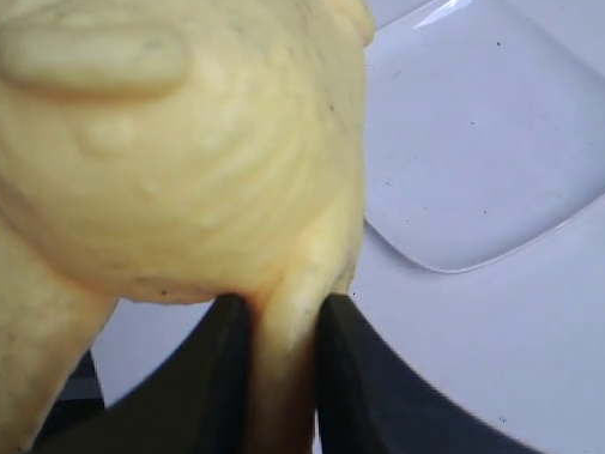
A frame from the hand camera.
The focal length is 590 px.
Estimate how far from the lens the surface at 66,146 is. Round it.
9 cm
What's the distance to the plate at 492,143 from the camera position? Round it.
50 cm
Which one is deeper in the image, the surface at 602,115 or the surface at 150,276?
The surface at 602,115
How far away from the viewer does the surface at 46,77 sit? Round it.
9 cm
